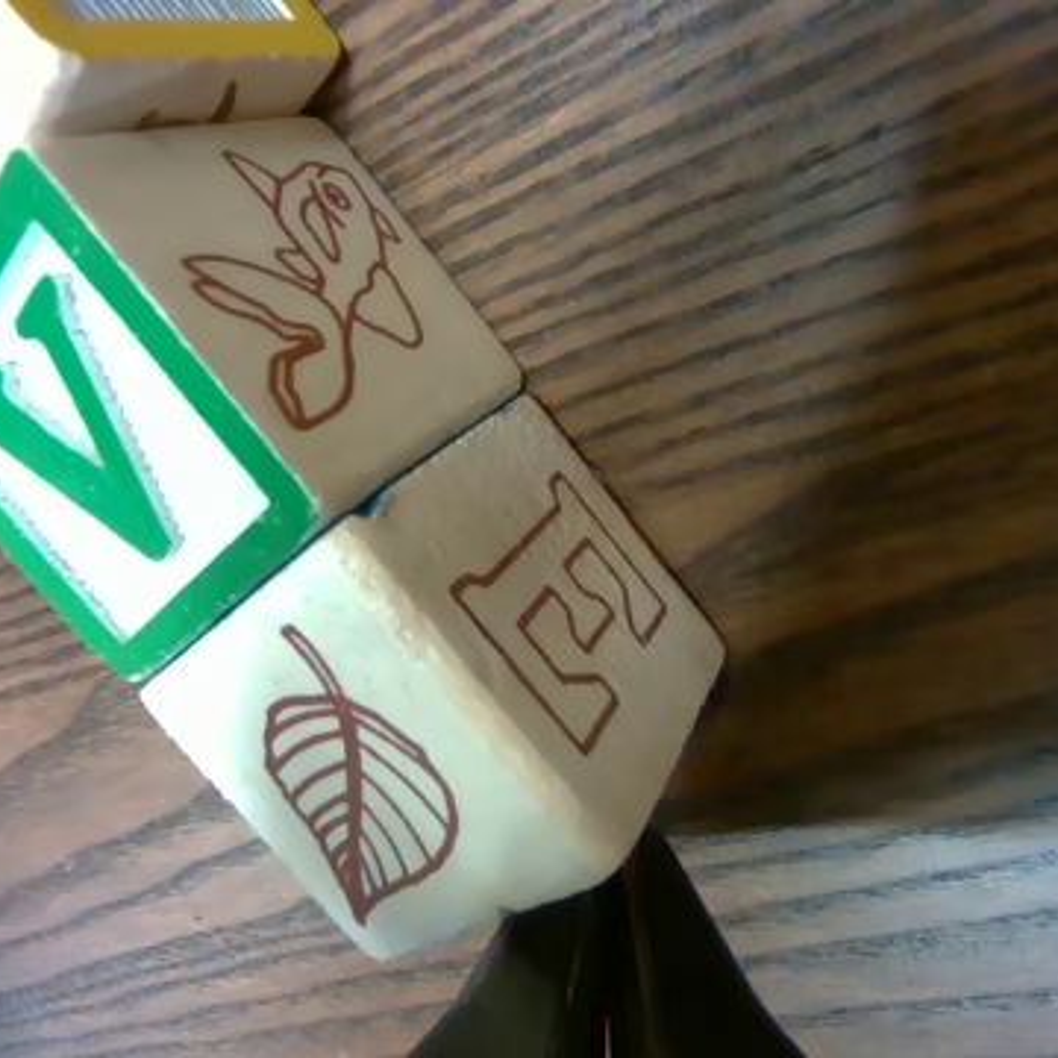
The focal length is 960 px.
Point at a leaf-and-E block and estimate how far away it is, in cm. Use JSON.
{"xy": [454, 706], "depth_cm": 6.4}
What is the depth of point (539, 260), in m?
0.082
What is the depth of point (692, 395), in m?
0.082
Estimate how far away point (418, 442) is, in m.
0.071
